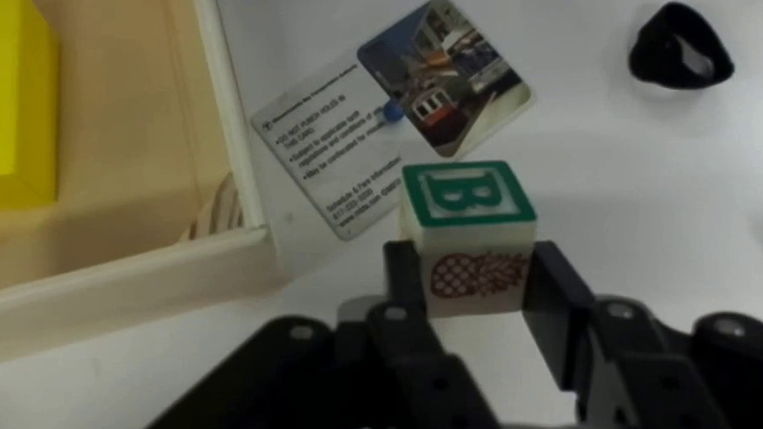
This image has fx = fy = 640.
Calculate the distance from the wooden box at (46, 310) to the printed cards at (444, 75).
5.7 in

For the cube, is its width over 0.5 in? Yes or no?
yes

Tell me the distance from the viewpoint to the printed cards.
8.9 in

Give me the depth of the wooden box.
5.9 in

